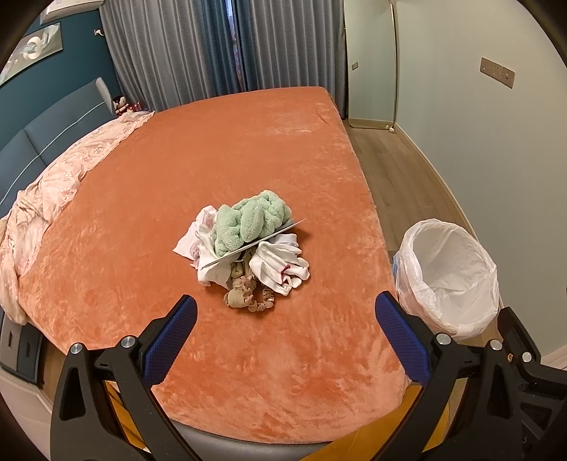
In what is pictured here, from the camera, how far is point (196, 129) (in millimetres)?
951

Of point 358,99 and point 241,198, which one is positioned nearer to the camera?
point 241,198

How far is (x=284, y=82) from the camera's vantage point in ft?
5.52

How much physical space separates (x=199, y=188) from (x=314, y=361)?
54.5cm

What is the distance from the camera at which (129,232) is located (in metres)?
0.52

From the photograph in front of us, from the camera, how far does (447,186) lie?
44.55 inches

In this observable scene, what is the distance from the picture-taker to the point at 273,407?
243 mm

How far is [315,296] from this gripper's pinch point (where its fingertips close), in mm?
249

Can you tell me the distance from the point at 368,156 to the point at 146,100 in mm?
2286

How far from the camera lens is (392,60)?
4.525 ft

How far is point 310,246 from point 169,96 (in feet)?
7.50

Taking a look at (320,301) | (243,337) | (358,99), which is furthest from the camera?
(358,99)

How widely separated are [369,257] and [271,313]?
8.41 inches

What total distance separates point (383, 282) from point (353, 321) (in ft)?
0.33

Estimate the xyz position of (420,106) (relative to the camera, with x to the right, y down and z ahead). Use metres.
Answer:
(1.076, -0.976, 1.271)

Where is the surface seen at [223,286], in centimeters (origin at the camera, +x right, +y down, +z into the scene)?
(-10.9, 9.9, 37.0)

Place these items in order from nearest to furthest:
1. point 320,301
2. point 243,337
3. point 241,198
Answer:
1. point 243,337
2. point 320,301
3. point 241,198

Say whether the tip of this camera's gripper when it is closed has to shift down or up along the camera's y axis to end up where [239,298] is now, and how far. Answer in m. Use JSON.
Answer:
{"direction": "down", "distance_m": 0.074}

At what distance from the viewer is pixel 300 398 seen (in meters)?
0.25

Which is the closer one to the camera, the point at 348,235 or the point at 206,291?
the point at 206,291

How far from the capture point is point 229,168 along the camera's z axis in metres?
0.66

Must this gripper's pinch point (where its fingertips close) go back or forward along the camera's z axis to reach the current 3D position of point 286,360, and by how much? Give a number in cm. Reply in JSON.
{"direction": "forward", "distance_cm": 16.2}

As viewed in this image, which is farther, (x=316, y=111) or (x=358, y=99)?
(x=358, y=99)

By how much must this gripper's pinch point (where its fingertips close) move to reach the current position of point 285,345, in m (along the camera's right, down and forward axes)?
(0.002, 0.146, 0.179)

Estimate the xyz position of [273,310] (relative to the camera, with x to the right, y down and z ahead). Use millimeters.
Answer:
(-18, 135, 351)

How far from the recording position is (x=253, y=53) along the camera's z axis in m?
1.45

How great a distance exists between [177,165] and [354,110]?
1785 mm
